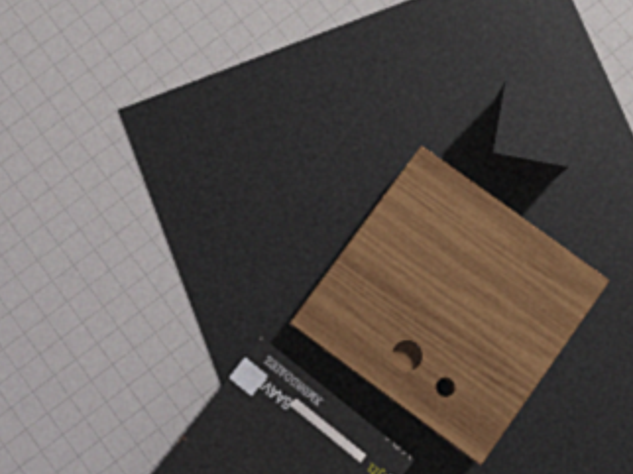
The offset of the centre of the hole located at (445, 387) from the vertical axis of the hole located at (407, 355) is 1.1 in.
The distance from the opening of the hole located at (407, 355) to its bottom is 0.3 in.
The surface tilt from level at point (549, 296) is 0°.
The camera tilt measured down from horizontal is 82°.
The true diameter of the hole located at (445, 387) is 0.4 in.
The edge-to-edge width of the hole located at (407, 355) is 0.7 in.
